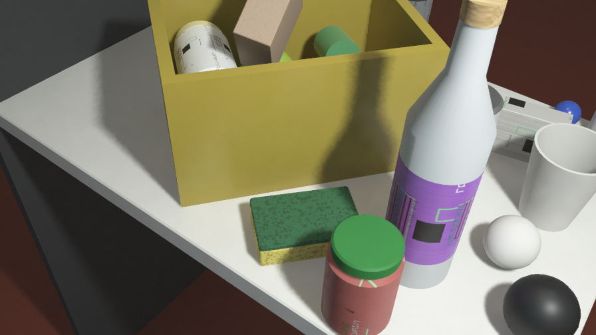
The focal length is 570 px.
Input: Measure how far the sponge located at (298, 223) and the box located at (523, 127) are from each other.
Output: 314 mm
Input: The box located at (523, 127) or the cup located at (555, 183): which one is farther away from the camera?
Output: the box
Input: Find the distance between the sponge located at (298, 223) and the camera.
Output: 600 mm
